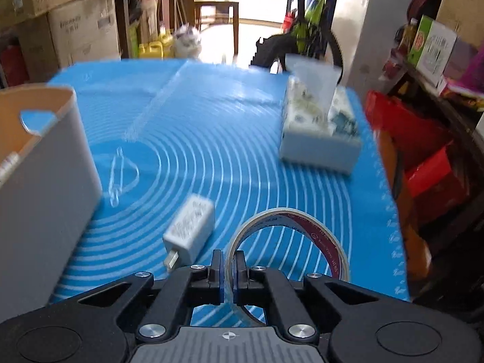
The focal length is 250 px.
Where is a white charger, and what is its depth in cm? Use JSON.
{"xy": [189, 227], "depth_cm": 19.1}
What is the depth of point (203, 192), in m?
0.259
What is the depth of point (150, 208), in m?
0.244
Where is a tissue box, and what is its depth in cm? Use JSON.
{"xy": [320, 134], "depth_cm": 25.3}
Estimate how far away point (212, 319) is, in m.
0.181
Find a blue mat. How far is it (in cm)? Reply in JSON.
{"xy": [213, 137], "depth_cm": 31.5}
